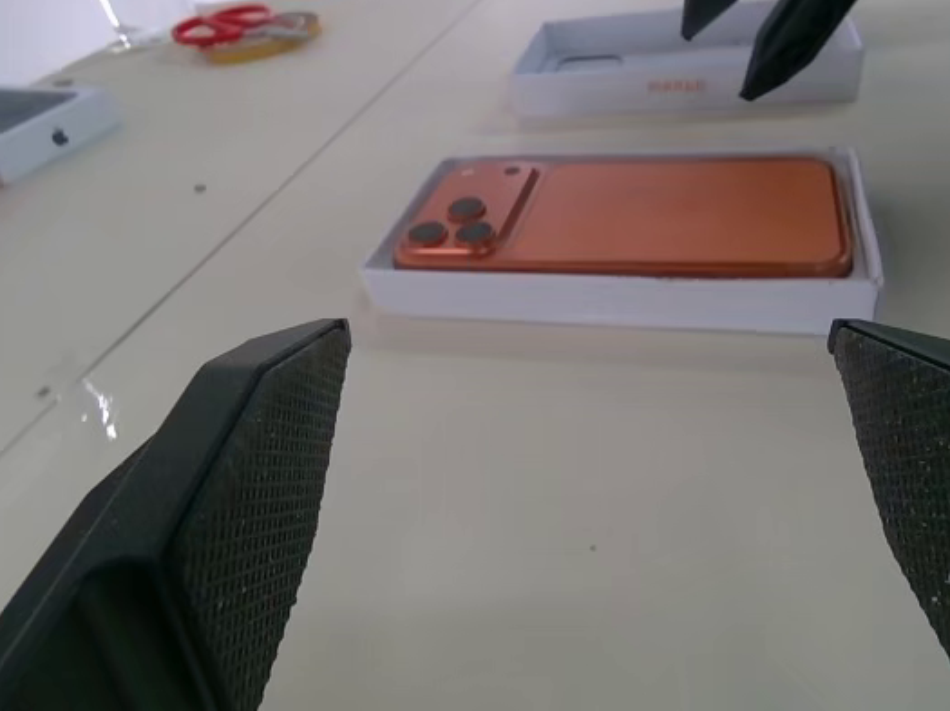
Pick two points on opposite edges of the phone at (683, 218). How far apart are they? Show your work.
True span ≈ 16.2 cm
Edge pixels: (413, 218), (847, 218)
Apparent span = 847 - 413 = 434 px
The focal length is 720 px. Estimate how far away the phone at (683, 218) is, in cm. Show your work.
Distance from the camera = focal length × true span / apparent span = 720 × 16.2 / 434 = 26.9 cm
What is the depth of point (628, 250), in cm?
25.0
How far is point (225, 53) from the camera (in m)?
0.612
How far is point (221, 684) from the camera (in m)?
0.063
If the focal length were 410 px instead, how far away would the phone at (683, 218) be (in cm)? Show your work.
Distance from the camera = focal length × true span / apparent span = 410 × 16.2 / 434 = 15.3 cm
